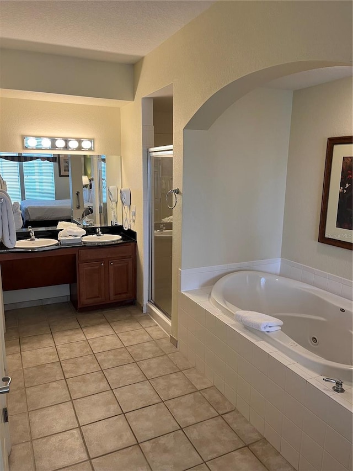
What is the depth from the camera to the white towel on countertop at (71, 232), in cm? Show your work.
Edges: (58, 233), (85, 232)
Actual size parallel to the image plane ≈ 29.8 cm
Size in pixels = √((85 − 58)² + (233 − 232)²) = 27 px
Focal length ≈ 360 px
Distance from the camera = focal length × actual size / size in pixels = 360 × 29.8 / 27 = 397.3 cm
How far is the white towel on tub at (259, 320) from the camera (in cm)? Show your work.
Edges: (234, 314), (281, 328)
Actual size parallel to the image plane ≈ 31.1 cm
Size in pixels = √((281 − 234)² + (328 − 314)²) = 49 px
Distance from the camera = focal length × actual size / size in pixels = 360 × 31.1 / 49 = 228.5 cm
